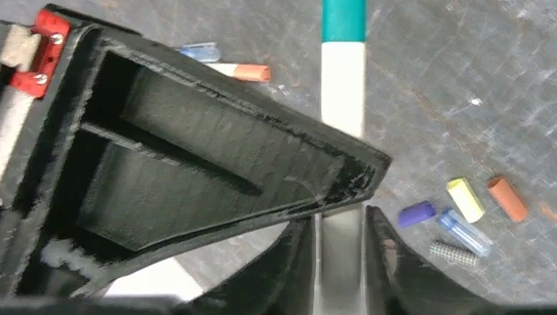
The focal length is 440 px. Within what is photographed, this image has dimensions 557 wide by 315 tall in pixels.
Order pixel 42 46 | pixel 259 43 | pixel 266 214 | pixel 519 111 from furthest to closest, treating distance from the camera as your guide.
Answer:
pixel 259 43
pixel 519 111
pixel 266 214
pixel 42 46

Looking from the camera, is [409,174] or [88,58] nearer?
[88,58]

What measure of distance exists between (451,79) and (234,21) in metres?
0.172

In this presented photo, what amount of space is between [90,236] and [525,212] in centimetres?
25.0

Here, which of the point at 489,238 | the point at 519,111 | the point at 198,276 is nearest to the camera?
the point at 519,111

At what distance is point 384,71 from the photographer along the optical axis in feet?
0.932

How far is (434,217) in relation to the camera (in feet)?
1.065

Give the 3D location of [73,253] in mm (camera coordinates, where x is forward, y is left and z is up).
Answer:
(130, 55, -26)

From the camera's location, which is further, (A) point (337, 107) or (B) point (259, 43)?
(B) point (259, 43)

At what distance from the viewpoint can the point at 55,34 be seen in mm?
110

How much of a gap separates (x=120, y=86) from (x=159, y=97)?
0.010 meters

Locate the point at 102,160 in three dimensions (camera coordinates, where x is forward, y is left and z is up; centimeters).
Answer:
(13.4, 4.9, -0.1)

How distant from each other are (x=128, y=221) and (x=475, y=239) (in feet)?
0.825

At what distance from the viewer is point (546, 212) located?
263mm

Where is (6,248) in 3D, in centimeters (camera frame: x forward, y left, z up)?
(12.5, 6.9, -2.4)

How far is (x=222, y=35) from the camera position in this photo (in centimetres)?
36.1

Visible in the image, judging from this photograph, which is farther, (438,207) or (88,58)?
(438,207)

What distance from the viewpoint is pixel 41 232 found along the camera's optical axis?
0.410 feet

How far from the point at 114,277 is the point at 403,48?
0.209m

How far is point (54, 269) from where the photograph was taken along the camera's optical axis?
13.1 cm

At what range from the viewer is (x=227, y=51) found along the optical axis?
36.8 cm

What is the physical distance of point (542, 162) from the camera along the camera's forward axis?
0.810ft
